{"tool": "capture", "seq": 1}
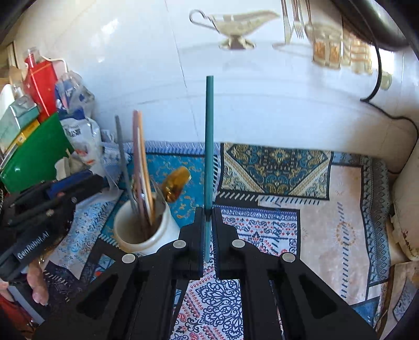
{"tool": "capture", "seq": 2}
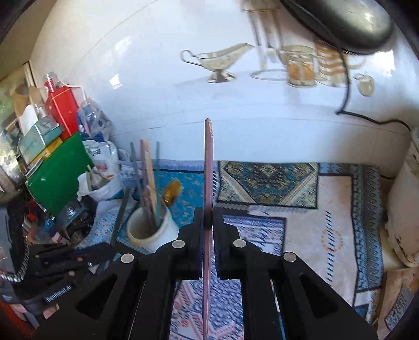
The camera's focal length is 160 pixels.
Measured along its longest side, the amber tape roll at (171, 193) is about 4.5 centimeters.
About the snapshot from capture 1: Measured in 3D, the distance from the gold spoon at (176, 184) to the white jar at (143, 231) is 12.3 centimeters.
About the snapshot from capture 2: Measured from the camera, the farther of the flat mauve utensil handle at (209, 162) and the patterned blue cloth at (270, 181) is the patterned blue cloth.
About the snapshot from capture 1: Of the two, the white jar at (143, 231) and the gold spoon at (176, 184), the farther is the white jar.
